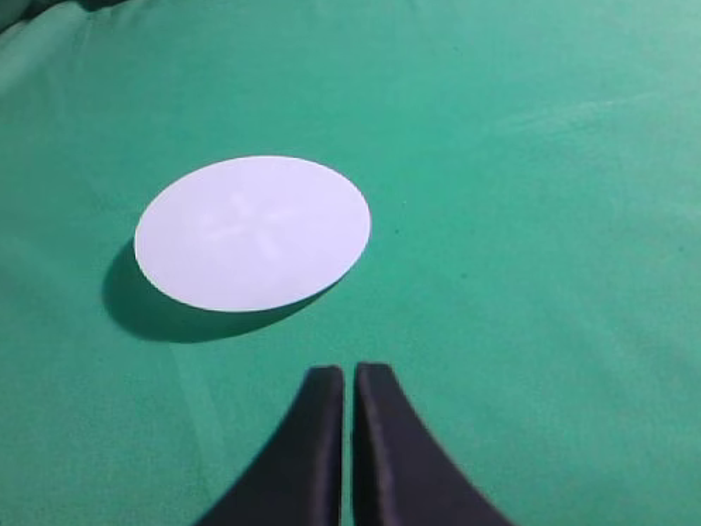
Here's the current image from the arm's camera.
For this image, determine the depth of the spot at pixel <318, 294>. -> 31.8 cm
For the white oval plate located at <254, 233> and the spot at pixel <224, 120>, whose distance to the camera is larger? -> The spot at pixel <224, 120>
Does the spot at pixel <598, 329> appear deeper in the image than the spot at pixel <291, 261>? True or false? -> False
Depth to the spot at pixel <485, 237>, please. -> 32.6 cm
